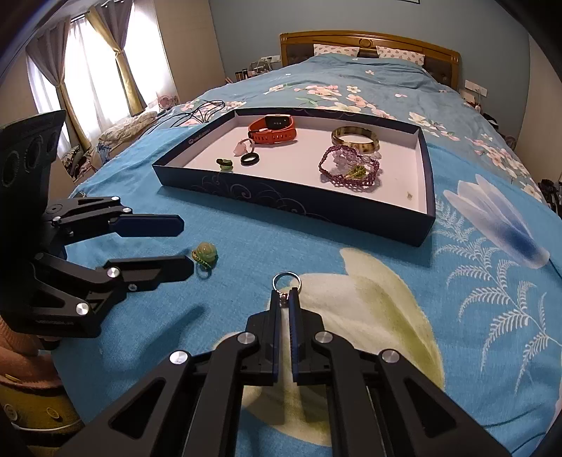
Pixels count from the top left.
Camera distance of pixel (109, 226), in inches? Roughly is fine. The depth is 5 in.
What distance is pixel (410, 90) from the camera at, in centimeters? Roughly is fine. The depth is 83 cm.
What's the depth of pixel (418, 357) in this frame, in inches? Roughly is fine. 4 in from the camera.
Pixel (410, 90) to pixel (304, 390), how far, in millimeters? About 1396 mm.
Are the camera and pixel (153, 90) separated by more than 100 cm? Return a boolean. true
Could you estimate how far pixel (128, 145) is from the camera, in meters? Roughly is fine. That's 1.56 m.
